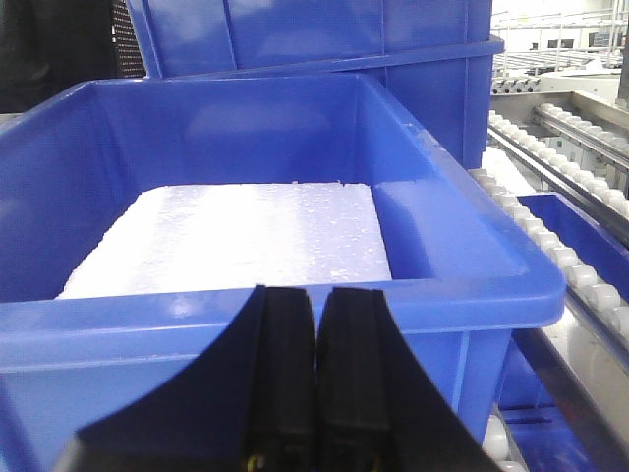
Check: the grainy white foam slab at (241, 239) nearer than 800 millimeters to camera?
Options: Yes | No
Yes
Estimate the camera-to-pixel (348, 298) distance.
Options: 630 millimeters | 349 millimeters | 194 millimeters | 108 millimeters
108 millimeters
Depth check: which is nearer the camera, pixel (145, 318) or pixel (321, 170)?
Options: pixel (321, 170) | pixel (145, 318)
pixel (145, 318)
